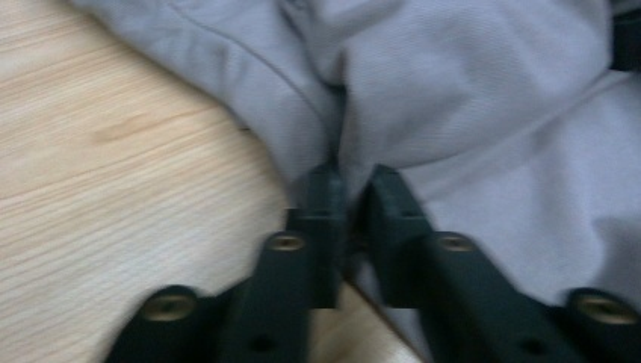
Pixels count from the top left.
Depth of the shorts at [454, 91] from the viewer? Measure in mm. 99 millimetres
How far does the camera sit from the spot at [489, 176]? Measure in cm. 10.9 centimetres
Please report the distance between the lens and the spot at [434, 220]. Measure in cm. 10.0 centimetres
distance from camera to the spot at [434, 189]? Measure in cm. 10.4 centimetres
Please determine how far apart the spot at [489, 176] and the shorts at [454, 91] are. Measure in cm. 3.2 centimetres
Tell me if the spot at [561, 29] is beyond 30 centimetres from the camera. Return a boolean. False
